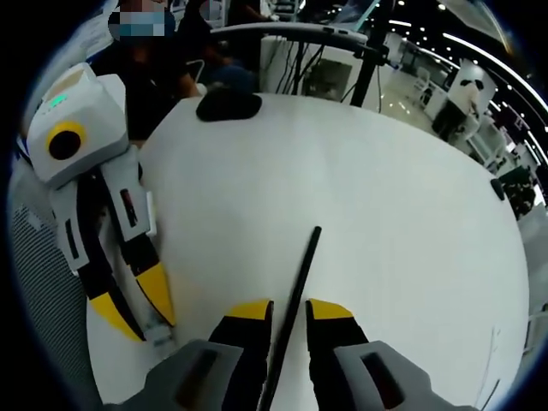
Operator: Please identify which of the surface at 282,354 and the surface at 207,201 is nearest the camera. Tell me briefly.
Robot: The surface at 282,354, by the look of it.
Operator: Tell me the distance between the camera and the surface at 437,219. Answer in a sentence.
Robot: I'd estimate 7.0 inches.
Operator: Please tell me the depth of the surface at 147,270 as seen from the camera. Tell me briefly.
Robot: Estimated at 3.5 inches.
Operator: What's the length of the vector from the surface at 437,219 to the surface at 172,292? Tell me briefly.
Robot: ~12.1 inches
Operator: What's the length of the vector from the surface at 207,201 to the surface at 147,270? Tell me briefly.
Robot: About 3.5 inches.
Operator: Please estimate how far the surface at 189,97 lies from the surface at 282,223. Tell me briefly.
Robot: Roughly 26.5 inches in a straight line.
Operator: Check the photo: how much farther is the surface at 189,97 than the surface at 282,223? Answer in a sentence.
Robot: The gap is 14.2 inches.
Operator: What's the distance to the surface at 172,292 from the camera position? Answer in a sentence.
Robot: That's 4.6 inches.
